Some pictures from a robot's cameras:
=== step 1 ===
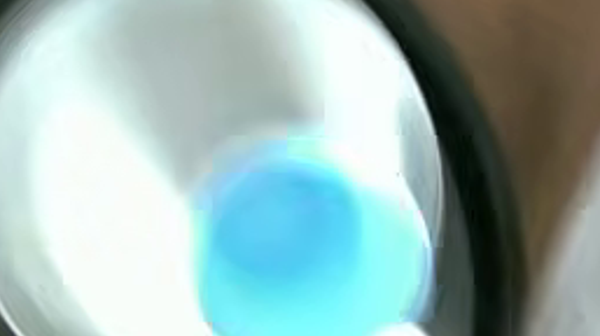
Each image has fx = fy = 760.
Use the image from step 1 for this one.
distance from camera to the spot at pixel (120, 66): 304 millimeters.
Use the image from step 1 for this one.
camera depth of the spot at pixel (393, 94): 315 millimeters.
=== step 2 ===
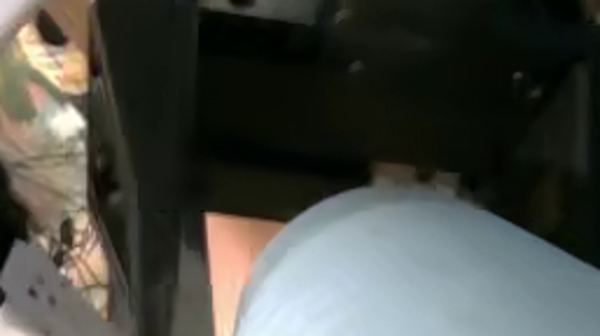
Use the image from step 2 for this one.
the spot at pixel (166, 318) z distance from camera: 140 millimeters.
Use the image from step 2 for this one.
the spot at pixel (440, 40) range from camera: 172 millimeters.
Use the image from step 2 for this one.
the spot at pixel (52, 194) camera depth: 2642 millimeters.
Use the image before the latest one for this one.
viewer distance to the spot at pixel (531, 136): 348 millimeters.
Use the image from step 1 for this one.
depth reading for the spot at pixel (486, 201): 326 millimeters.
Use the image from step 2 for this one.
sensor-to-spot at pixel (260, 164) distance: 192 millimeters.
